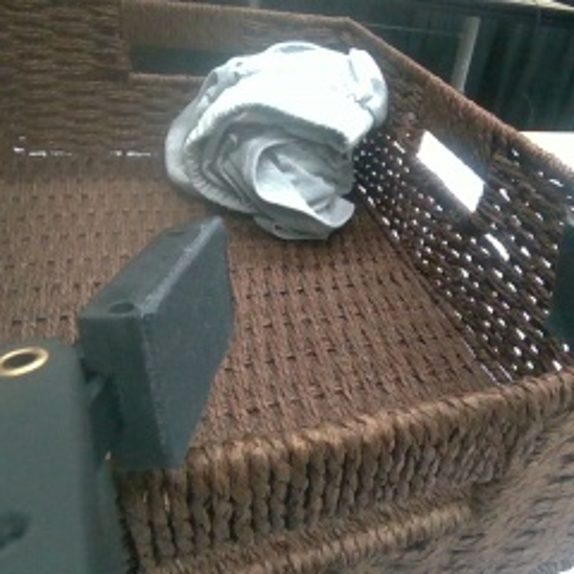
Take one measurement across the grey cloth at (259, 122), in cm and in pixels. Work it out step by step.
True size ~ 11.9 cm
Endpoints: (194, 100), (353, 154)
Apparent size = sqrt((353 - 194)**2 + (154 - 100)**2) = 168 px
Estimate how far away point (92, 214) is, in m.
0.344
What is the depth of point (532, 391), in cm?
11.1
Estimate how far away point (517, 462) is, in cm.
12.3
